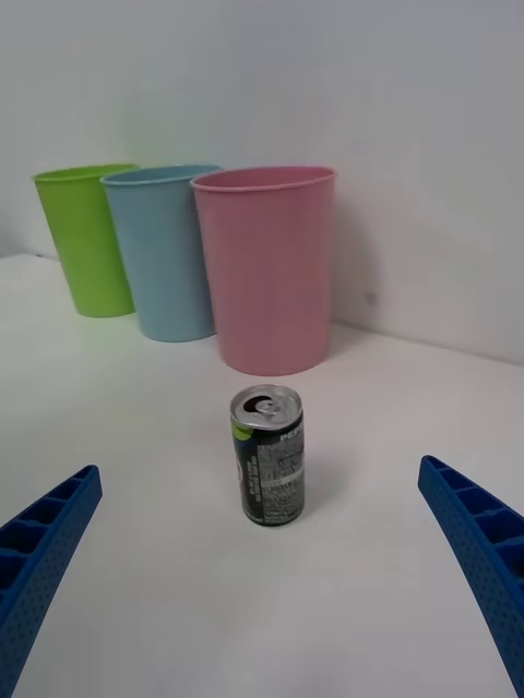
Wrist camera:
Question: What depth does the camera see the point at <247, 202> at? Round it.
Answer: 42 centimeters

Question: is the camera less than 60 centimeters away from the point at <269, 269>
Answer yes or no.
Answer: Yes

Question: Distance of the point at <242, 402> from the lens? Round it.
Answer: 32 centimeters

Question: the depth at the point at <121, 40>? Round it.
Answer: 63 centimeters

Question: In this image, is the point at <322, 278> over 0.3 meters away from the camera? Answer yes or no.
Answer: Yes

